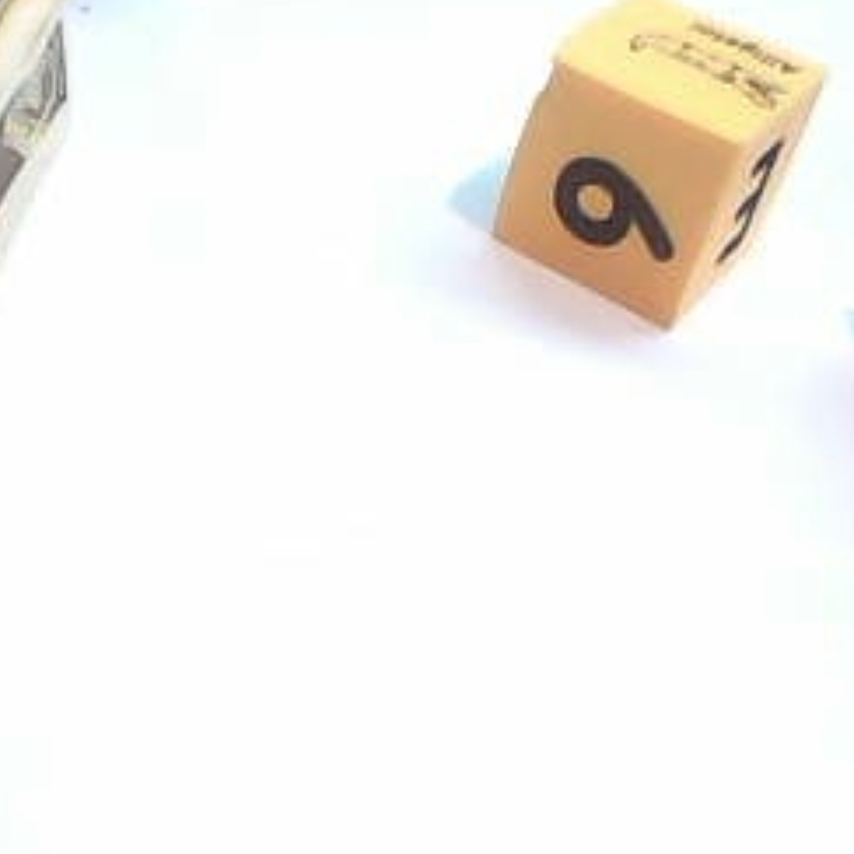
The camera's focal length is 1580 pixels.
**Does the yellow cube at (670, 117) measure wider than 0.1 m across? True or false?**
False

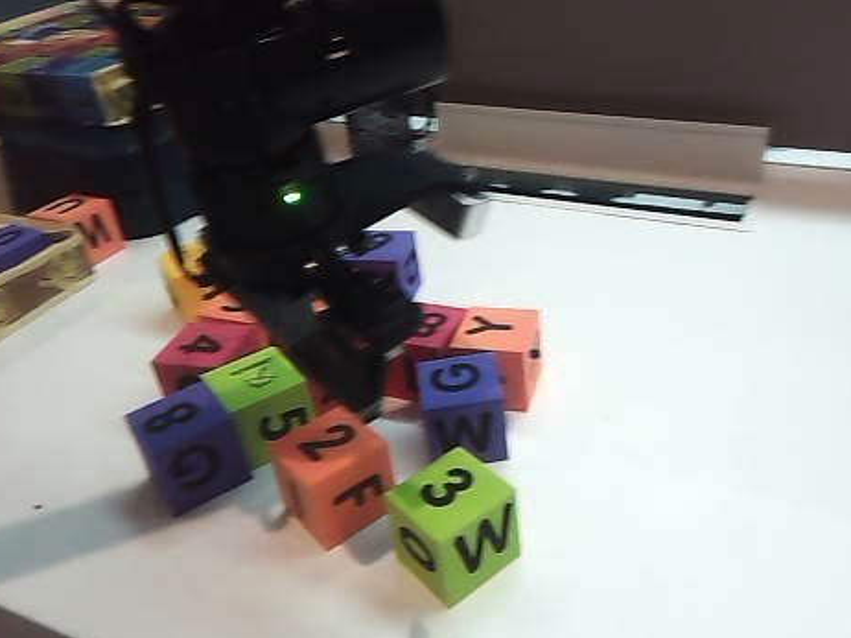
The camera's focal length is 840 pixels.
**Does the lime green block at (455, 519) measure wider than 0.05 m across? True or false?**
True

